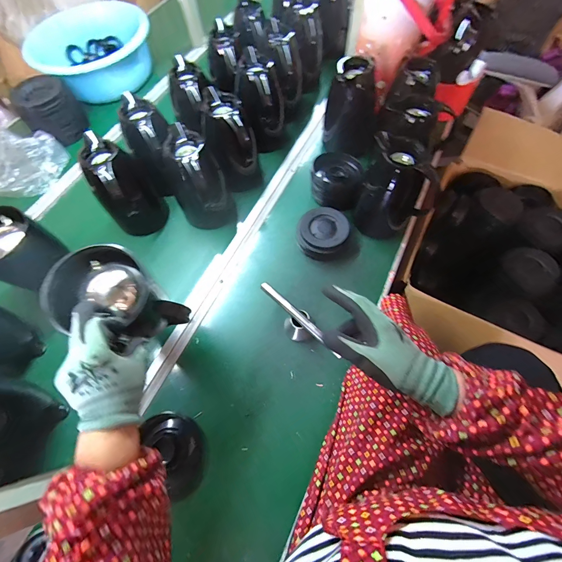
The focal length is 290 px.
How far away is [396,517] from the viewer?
252 mm

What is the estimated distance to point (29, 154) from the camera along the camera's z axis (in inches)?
30.64

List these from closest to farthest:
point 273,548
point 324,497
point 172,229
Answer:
point 324,497 < point 273,548 < point 172,229

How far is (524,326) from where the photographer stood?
69.1 centimetres

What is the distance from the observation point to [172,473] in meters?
0.495

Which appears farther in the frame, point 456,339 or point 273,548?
point 456,339

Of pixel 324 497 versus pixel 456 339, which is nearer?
pixel 324 497

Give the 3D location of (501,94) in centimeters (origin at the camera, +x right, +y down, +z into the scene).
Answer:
(89.8, -76.0, 116.1)

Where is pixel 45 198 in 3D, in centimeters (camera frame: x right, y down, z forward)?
(-64.0, -22.4, 77.5)

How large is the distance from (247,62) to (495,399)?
82.4 cm

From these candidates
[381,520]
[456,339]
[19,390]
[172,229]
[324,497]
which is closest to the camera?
[381,520]

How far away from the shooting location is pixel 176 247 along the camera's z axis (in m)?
0.727

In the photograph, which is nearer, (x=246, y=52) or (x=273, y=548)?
(x=273, y=548)

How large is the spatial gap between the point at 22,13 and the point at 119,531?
205.8 centimetres

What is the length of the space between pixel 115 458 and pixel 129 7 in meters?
1.475

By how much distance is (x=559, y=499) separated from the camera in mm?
279

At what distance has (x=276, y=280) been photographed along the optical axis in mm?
656

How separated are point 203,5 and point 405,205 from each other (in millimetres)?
1893

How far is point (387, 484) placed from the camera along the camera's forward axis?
1.248 feet

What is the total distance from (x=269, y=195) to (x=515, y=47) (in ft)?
4.196

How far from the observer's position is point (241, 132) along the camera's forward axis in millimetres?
597

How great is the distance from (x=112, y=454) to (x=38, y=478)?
0.545ft

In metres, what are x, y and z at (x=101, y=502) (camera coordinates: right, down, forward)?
(-0.168, 0.207, 0.267)
